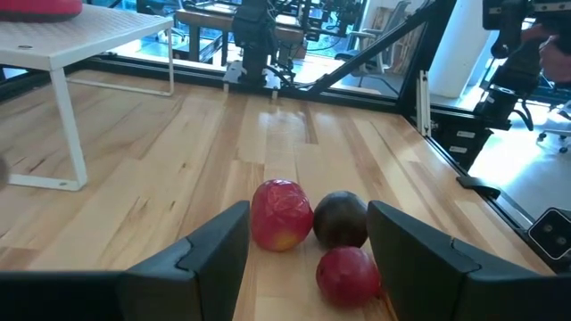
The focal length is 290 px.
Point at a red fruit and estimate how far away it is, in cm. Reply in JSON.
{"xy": [280, 212], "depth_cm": 25.0}
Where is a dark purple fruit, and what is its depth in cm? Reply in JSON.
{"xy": [340, 214], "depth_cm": 26.1}
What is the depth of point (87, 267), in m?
0.23
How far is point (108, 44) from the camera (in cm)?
31.2
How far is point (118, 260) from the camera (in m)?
0.24
